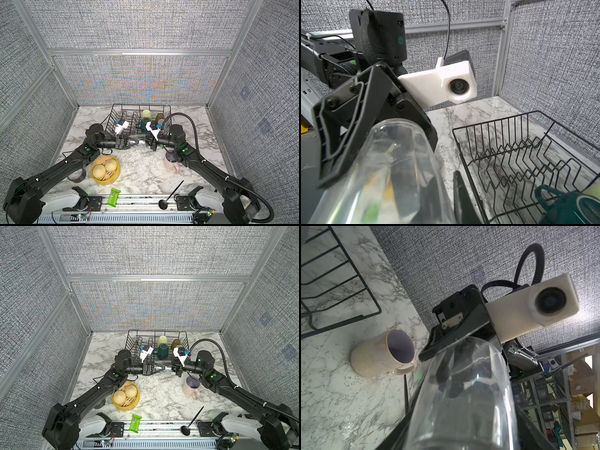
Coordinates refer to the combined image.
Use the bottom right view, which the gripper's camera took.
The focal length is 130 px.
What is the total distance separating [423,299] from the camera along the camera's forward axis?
696mm

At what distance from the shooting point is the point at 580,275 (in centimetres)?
51.3

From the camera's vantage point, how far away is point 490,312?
0.143 m

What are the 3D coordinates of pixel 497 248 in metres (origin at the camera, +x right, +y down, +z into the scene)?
(0.209, -0.368, 0.540)

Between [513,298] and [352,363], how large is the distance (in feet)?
1.167

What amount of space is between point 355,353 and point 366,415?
13.7cm

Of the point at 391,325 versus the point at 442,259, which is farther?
the point at 442,259

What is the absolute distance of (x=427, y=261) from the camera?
0.617 meters

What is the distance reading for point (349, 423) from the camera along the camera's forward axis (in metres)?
0.274

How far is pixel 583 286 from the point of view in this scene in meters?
0.527

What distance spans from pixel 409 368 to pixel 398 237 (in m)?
0.566

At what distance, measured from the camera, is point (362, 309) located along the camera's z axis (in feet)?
1.295

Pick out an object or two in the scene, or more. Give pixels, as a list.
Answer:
- glass [463, 390]

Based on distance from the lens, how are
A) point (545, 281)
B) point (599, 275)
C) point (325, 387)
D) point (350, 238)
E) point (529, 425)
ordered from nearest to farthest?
point (529, 425), point (545, 281), point (325, 387), point (350, 238), point (599, 275)

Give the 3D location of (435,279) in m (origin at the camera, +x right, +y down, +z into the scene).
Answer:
(-0.073, -0.272, 0.645)

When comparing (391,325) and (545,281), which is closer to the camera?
(545,281)

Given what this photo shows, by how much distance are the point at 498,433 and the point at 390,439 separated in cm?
5.4

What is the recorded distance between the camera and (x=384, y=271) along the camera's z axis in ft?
1.744
